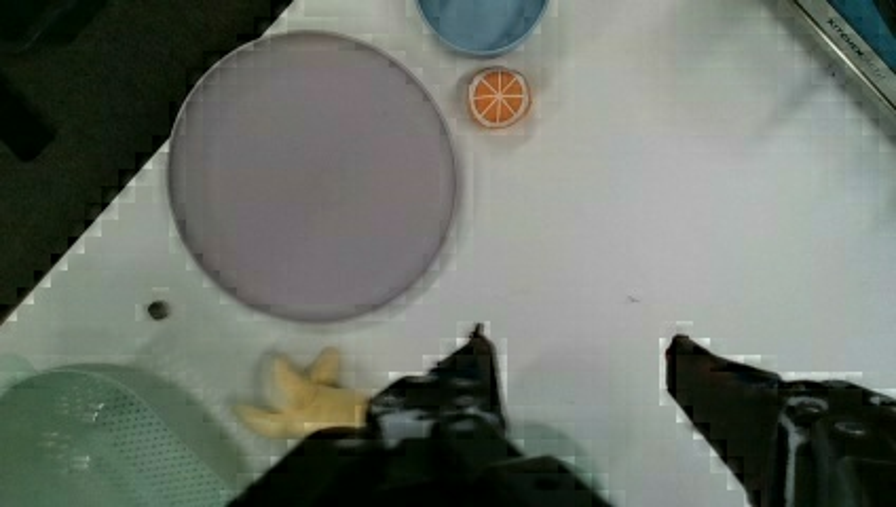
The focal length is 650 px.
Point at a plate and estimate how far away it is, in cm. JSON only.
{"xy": [311, 174], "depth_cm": 48.5}
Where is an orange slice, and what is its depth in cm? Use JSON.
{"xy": [497, 98], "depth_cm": 48.3}
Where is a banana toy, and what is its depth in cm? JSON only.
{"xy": [296, 396], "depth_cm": 47.6}
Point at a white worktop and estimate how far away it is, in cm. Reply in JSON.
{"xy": [677, 201], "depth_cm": 50.4}
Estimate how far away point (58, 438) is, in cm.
45.6
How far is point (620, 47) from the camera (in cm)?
50.3
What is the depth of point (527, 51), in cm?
50.0
